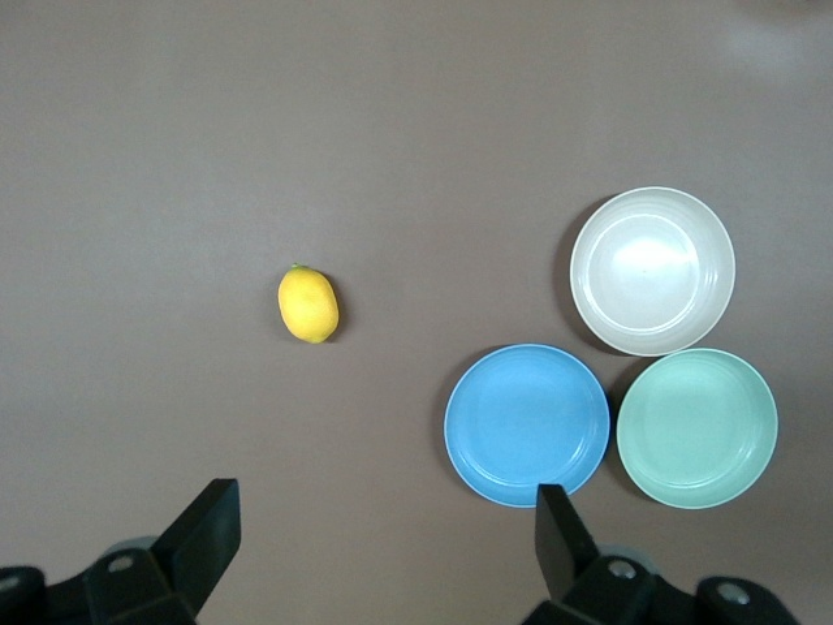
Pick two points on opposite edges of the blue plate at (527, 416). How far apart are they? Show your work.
Actual size ≈ 19.6 cm
Opposite edges: (448, 452), (604, 396)
Size in pixels = √((604 − 448)² + (452 − 396)²) = 166 px
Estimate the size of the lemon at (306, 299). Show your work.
Actual size ≈ 9.1 cm
Opposite edges: (296, 263), (318, 342)
Size in pixels = √((318 − 296)² + (342 − 263)²) = 82 px
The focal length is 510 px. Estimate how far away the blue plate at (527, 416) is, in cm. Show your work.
Distance = focal length × actual size ÷ size in pixels = 510 × 19.6 ÷ 166 = 60.2 cm
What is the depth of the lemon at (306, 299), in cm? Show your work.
Distance = focal length × actual size ÷ size in pixels = 510 × 9.1 ÷ 82 = 56.6 cm
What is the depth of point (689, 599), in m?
0.10
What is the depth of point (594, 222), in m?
0.58
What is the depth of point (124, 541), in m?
0.62
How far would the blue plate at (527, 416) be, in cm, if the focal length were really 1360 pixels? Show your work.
Distance = focal length × actual size ÷ size in pixels = 1360 × 19.6 ÷ 166 = 160.6 cm
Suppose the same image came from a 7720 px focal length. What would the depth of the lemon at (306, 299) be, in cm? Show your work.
Distance = focal length × actual size ÷ size in pixels = 7720 × 9.1 ÷ 82 = 856.7 cm
